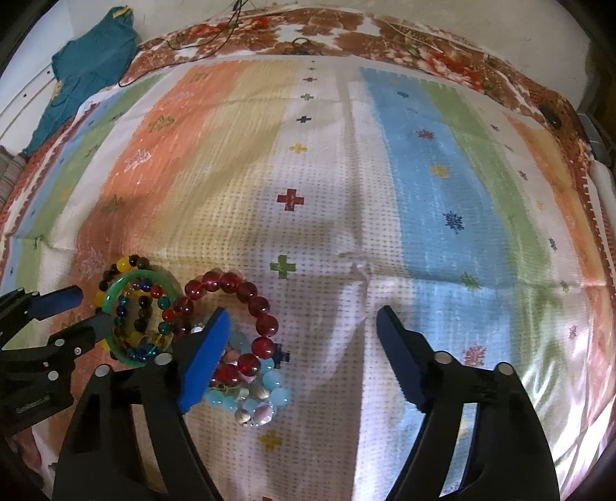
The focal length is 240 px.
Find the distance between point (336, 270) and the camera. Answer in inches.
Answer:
It's 5.9 in away.
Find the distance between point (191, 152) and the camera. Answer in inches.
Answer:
It's 8.2 in away.
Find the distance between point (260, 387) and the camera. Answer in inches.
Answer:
It's 4.8 in away.
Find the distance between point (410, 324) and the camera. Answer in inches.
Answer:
It's 5.4 in away.
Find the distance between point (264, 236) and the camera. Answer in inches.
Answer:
It's 6.4 in away.
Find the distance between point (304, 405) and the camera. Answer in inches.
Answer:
It's 4.7 in away.
